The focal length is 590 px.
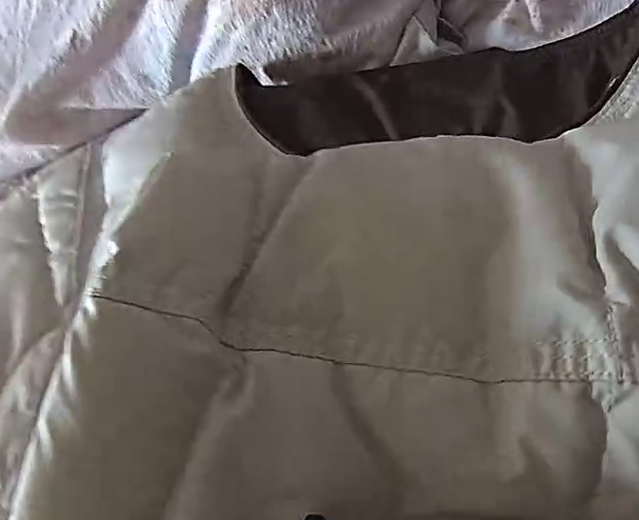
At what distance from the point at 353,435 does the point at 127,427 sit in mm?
51

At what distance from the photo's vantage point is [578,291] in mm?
114

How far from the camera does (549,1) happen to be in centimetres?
25.4

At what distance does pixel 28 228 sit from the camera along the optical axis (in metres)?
0.293

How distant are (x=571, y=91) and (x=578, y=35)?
0.042 metres

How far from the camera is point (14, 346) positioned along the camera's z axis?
0.243 m

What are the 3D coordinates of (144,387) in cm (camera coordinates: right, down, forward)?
(-4.1, 2.7, 12.7)

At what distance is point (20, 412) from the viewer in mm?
215

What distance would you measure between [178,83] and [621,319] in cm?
29.9

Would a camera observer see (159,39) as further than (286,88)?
Yes

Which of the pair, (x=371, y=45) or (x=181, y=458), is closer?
(x=181, y=458)

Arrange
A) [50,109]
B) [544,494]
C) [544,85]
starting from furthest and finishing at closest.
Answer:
[50,109]
[544,85]
[544,494]

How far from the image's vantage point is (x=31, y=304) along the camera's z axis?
0.831 feet

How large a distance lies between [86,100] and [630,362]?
0.371 metres

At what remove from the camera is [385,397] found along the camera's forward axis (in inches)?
4.76

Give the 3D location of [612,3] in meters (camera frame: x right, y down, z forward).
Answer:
(0.129, -0.131, 0.238)

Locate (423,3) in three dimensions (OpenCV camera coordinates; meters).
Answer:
(0.045, -0.134, 0.280)

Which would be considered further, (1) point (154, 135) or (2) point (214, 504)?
(1) point (154, 135)

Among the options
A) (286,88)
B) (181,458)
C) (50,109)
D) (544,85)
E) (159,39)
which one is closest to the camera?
(181,458)

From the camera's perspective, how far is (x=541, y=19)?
0.846ft

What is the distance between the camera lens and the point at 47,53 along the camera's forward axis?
1.161 ft

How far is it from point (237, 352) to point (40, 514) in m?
0.061

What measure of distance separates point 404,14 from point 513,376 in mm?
224
